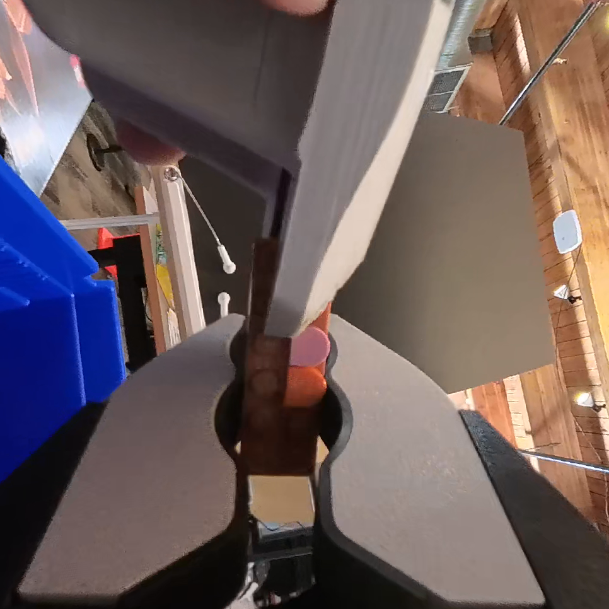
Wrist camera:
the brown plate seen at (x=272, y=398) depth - 9.9 cm
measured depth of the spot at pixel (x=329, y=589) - 7.3 cm
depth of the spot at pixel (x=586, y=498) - 424.4 cm
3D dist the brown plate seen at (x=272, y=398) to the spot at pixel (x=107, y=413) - 3.1 cm
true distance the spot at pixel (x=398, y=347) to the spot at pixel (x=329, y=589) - 42.8 cm
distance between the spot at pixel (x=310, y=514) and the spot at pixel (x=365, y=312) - 140.7 cm
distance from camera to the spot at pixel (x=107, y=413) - 8.9 cm
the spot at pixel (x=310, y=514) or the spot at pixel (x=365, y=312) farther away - The spot at pixel (x=310, y=514)
